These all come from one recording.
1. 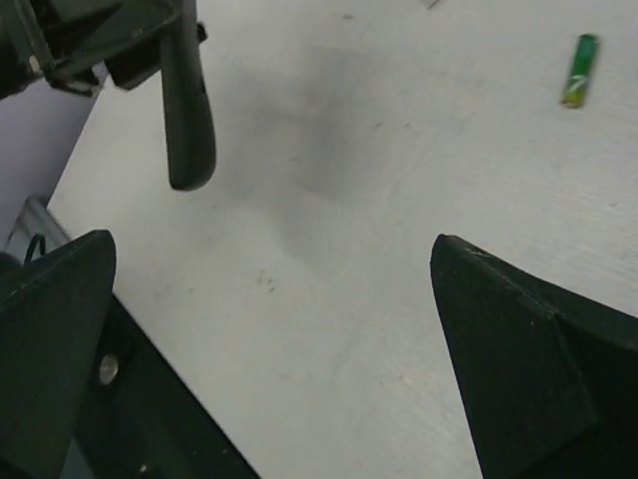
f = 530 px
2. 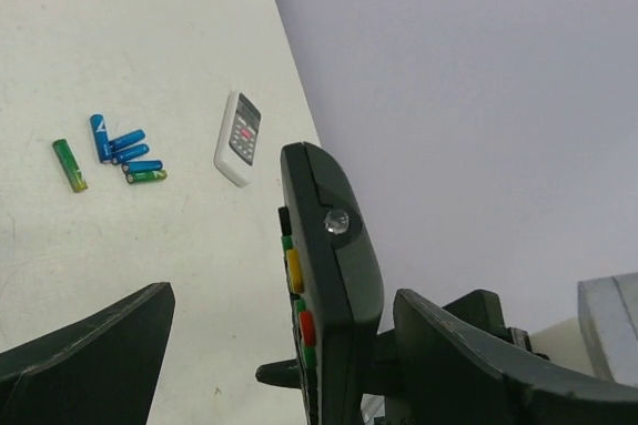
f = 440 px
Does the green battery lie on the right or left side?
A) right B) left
B) left

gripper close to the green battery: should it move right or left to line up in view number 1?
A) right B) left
A) right

